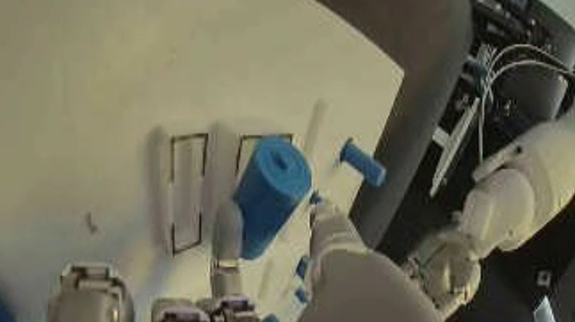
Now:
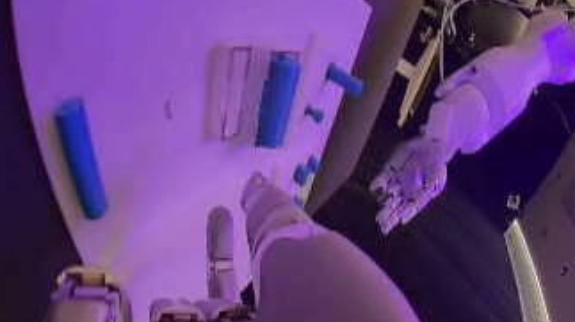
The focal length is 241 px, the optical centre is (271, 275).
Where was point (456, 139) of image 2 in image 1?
[495, 235]
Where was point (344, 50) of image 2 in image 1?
[367, 124]
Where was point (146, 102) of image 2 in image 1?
[56, 218]
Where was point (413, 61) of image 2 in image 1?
[449, 129]
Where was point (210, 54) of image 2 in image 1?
[148, 144]
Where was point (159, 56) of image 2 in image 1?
[64, 159]
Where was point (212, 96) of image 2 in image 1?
[159, 198]
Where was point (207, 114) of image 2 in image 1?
[153, 221]
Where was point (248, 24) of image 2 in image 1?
[210, 95]
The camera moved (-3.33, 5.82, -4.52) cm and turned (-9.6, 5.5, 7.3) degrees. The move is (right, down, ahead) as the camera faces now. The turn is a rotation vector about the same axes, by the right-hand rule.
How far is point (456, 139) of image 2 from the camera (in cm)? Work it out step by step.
In image 1: (495, 235)
Lens distortion: too large to triangulate
Depth by eye ≈ 30.3 cm
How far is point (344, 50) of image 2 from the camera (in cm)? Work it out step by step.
In image 1: (367, 124)
Lens distortion: too large to triangulate
Depth by eye ≈ 26.0 cm
